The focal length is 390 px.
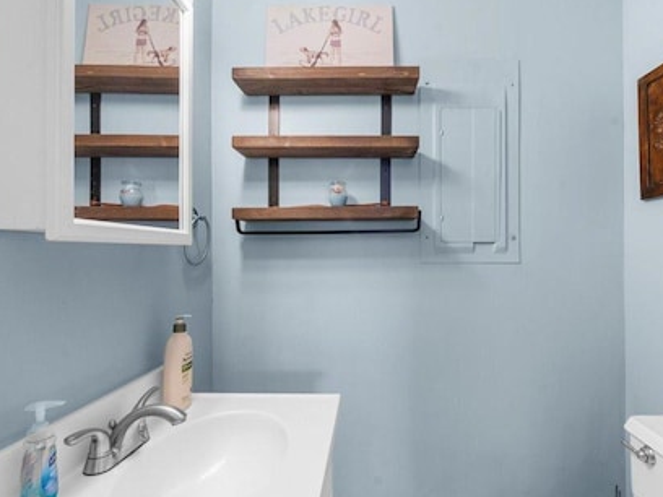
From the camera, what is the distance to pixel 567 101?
1.32 metres

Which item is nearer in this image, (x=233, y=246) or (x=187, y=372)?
(x=187, y=372)

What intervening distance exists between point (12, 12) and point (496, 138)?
1263 mm

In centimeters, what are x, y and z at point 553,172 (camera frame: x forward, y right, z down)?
(132, 80, -27)

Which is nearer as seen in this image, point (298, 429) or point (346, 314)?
point (298, 429)

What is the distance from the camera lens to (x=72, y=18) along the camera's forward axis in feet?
2.11

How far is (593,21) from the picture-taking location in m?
1.31

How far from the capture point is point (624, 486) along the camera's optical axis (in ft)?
4.19

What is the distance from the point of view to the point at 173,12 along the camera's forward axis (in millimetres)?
1024

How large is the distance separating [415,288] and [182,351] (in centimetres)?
76

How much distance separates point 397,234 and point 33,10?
1.04m

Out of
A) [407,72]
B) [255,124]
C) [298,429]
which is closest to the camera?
[298,429]

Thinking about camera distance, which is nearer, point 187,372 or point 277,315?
point 187,372

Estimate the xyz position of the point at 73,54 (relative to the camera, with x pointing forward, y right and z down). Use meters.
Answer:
(0.65, -0.38, -0.29)

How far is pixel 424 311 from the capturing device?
1.36 meters

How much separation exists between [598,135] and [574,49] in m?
0.32

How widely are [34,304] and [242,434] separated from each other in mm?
530

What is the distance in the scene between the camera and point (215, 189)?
1.46 m

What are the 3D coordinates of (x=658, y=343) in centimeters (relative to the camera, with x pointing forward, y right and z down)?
(113, 104, 30)

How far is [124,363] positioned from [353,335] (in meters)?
0.70

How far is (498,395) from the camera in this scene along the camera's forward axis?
133 cm

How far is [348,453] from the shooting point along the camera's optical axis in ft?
4.57

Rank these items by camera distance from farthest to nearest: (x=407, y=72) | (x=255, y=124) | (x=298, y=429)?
(x=255, y=124)
(x=407, y=72)
(x=298, y=429)
